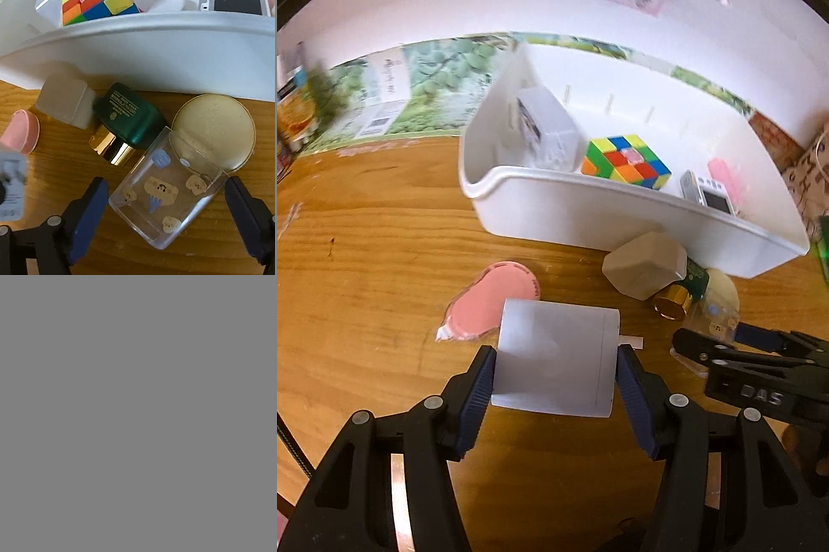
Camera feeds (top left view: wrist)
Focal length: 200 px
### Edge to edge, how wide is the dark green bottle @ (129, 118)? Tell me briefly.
The dark green bottle @ (129, 118): about 0.042 m.

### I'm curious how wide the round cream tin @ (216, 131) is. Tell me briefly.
Just about 0.052 m.

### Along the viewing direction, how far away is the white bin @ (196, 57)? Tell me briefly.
Around 0.084 m.

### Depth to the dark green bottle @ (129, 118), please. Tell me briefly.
About 0.109 m from the camera.

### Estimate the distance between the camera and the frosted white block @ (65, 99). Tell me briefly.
Its depth is about 0.101 m.

